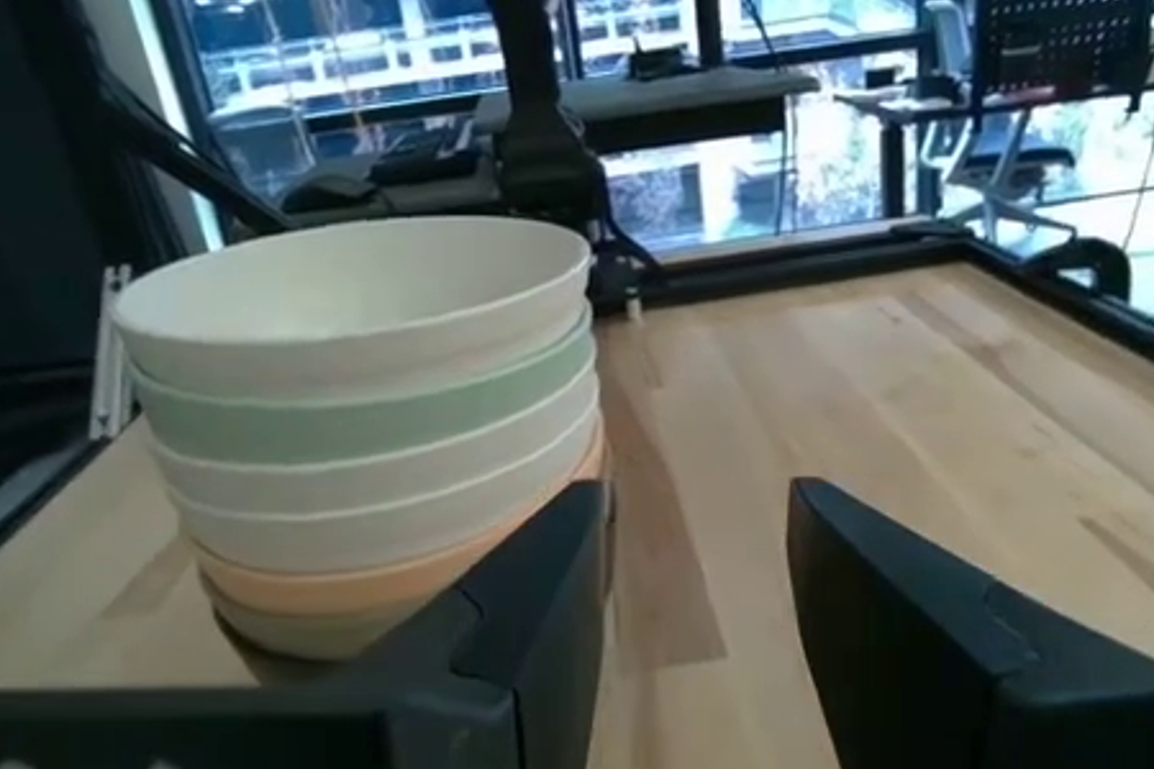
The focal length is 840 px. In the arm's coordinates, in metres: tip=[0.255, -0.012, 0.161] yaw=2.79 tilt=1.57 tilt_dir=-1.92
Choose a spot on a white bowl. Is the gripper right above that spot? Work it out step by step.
White bowl: pixel (309, 303)
Spot straight below the gripper: below the picture
Error right in the picture ~ -0.137 m
Error up in the picture ~ 0.215 m
Picture right, in the arm's axes = (cos(yaw), sin(yaw)) = (cos(2.79), sin(2.79)) = (-0.939, 0.344)
Picture up, in the arm's axes = (-sin(yaw), cos(yaw)) = (-0.344, -0.939)
Move = error right * picture right + error up * picture up = -0.137 * (-0.939, 0.344) + 0.215 * (-0.344, -0.939) = (0.055, -0.249) m
Goal = tip + move = (0.255, -0.012) + (0.055, -0.249) = (0.310, -0.261) m
Distance to move = sqrt(0.055**2 + (-0.249)**2) = 0.255 m
Lined up (within 0.02 m)? 0.255 >= 0.02, so no
